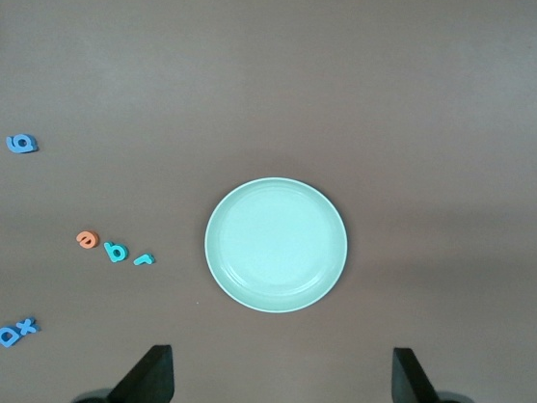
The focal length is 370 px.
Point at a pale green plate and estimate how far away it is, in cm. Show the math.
Position in the image: (277, 244)
Edge pixels: (204, 245), (347, 245)
Apparent size = 347 − 204 = 143 px
Real size ≈ 19.9 cm
Distance = focal length × real size / apparent size = 370 × 19.9 / 143 = 51.5 cm
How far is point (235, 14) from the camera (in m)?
0.473
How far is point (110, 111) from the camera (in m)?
0.499
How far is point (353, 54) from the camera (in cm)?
48.5
